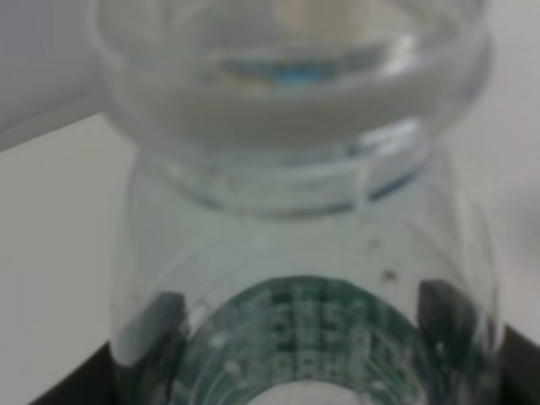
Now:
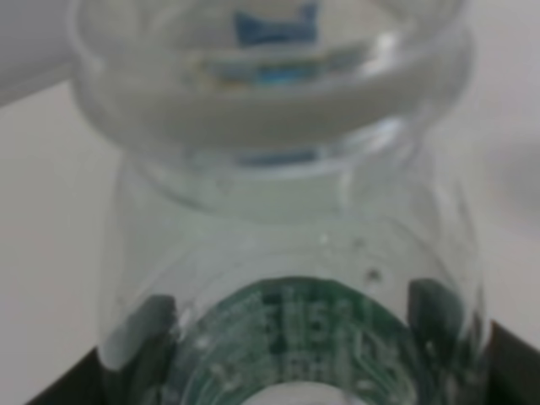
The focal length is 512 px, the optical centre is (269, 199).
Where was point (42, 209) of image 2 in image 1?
[99, 249]
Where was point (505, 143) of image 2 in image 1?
[510, 196]
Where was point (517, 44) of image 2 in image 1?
[530, 88]
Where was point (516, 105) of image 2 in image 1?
[524, 155]
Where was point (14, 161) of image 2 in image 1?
[72, 200]
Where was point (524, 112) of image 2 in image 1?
[530, 163]
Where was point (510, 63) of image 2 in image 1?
[522, 110]
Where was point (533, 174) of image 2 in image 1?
[533, 229]
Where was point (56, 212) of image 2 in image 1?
[111, 252]
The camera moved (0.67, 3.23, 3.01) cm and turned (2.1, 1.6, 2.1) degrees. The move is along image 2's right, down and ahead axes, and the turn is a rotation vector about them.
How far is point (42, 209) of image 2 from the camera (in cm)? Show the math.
Same point in image 1: (99, 249)
Lens distortion: small
Corrected for the turn = (99, 249) rotated by (-2.1, -1.6, -2.1) degrees = (84, 275)
Disparity in y = 275 − 209 = 66 px
Pixels from centre = 275 − 199 = 76 px
Depth = (focal length × move down − pixels from centre × move ahead) / disparity = (512 × 3.23 − 76 × 3.01) / 66 = (1653.76 − 228.76) / 66 = 1425 / 66 = 21.6 cm
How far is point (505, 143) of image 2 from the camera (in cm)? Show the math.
Same point in image 1: (510, 196)
Lens distortion: small
Corrected for the turn = (510, 196) rotated by (-2.1, -1.6, -2.1) degrees = (493, 206)
Disparity in y = 206 − 143 = 63 px
Pixels from centre = 206 − 199 = 7 px
Depth = (focal length × move down − pixels from centre × move ahead) / disparity = (512 × 3.23 − 7 × 3.01) / 63 = (1653.76 − 21.07) / 63 = 1632.69 / 63 = 25.9 cm
